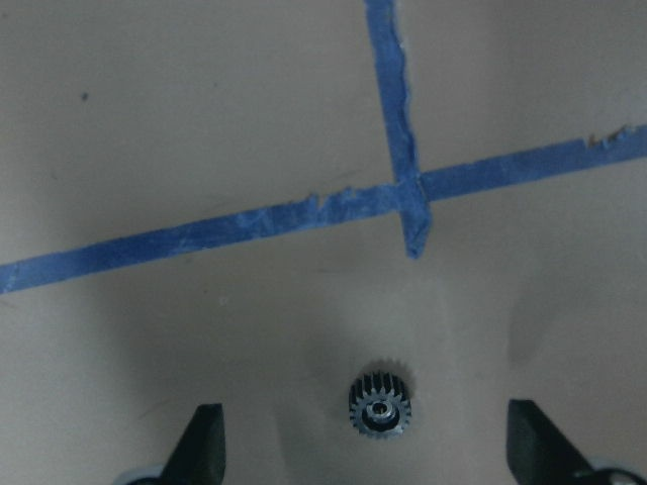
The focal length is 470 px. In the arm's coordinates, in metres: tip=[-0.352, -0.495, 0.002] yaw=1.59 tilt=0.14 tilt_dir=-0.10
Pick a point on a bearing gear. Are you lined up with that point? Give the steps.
Bearing gear: pixel (378, 398)
Where the gripper would land: (361, 405)
Error right in the picture ≈ 0.006 m
Error up in the picture ≈ 0.003 m
Picture right, in the arm's axes = (cos(yaw), sin(yaw)) = (cos(1.59), sin(1.59)) = (-0.019, 1.000)
Picture up, in the arm's axes = (-sin(yaw), cos(yaw)) = (-1.000, -0.019)
Move = error right × picture right + error up × picture up = 0.006 × (-0.019, 1.000) + 0.003 × (-1.000, -0.019) = (-0.003, 0.006) m
New position = tip + move = (-0.352, -0.495) + (-0.003, 0.006) = (-0.355, -0.489) m
Distance to move = √((-0.003)² + 0.006²) = 0.007 m
Lined up (within 0.02 m)? 0.007 < 0.02, so yes
